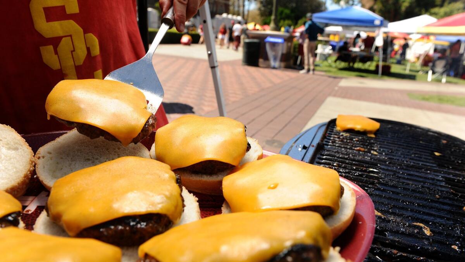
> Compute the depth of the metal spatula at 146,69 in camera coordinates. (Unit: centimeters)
41.2 cm
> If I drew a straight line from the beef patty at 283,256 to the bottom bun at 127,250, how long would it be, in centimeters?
10.5 cm
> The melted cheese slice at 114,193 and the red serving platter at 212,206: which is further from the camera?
the red serving platter
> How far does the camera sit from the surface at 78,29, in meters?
0.455 m
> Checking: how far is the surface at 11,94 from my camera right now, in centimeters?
43.1 cm
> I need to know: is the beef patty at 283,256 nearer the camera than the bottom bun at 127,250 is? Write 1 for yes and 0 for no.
1
